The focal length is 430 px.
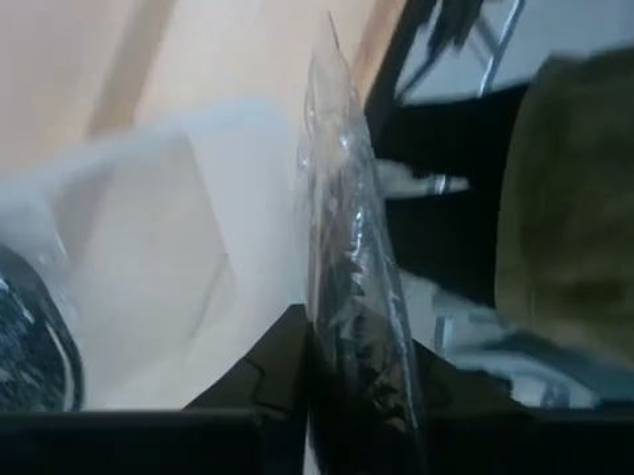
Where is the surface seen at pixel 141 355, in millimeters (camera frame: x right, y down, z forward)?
(-87, 59, 206)

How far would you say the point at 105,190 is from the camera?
0.177m

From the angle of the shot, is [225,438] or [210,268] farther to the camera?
[210,268]

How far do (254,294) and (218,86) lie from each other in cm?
11.7

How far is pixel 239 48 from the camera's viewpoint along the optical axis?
204 mm

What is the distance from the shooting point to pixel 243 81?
8.28 inches

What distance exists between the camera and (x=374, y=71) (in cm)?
27.1

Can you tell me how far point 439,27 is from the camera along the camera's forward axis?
0.876 feet

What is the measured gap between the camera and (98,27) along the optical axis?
16.1 centimetres

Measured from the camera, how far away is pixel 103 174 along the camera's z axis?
0.574 ft

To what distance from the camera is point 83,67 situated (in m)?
0.161

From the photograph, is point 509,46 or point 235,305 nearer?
point 235,305

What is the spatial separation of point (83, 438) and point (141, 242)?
0.172 m

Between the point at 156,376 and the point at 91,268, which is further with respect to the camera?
the point at 156,376

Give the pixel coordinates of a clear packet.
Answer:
(346, 198)

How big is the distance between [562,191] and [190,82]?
34.3 centimetres

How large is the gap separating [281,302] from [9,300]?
0.148 m

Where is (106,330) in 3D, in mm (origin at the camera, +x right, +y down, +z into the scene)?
(-97, 43, 190)
